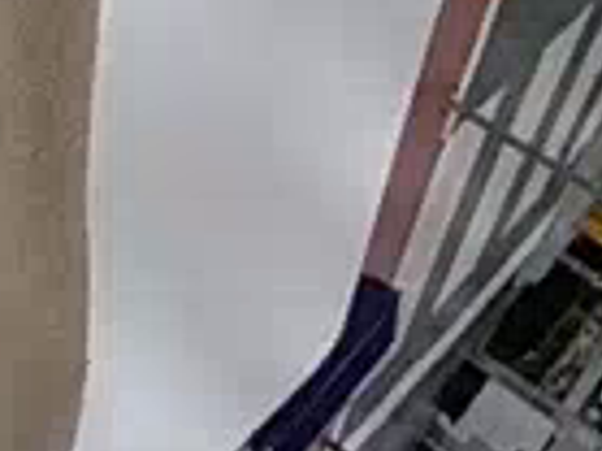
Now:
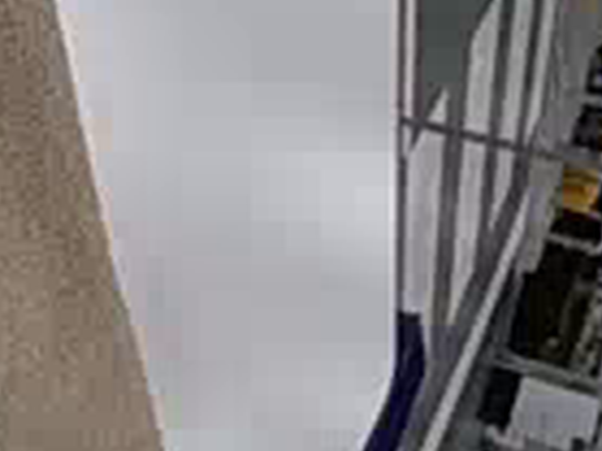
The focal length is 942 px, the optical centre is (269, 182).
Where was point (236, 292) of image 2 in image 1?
[204, 236]
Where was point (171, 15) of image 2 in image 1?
[209, 0]
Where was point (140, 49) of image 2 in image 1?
[173, 24]
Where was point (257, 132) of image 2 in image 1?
[263, 109]
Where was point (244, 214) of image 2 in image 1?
[231, 174]
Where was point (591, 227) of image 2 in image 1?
out of view
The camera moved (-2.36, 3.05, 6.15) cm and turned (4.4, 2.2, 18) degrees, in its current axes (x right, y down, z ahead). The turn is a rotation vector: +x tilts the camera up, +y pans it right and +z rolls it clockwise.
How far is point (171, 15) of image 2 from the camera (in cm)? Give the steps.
In image 1: (209, 0)
Lens distortion: small
Corrected for the turn = (209, 0) rotated by (-4.4, -2.2, -18) degrees = (132, 105)
Parallax in y = 105 - 15 = 90 px
Pixels from centre = 105 - 182 = -77 px
Depth = (focal length * move down - pixels from centre * move ahead) / parallax = (942 * 3.05 - (-77) * 6.15) / 90 = (2873.1 - (-473.55)) / 90 = 3346.65 / 90 = 37.2 cm
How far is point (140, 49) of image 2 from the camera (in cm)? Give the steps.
In image 1: (173, 24)
Lens distortion: small
Corrected for the turn = (173, 24) rotated by (-4.4, -2.2, -18) degrees = (105, 139)
Parallax in y = 139 - 49 = 90 px
Pixels from centre = 139 - 182 = -43 px
Depth = (focal length * move down - pixels from centre * move ahead) / parallax = (942 * 3.05 - (-43) * 6.15) / 90 = (2873.1 - (-264.45)) / 90 = 3137.55 / 90 = 34.9 cm
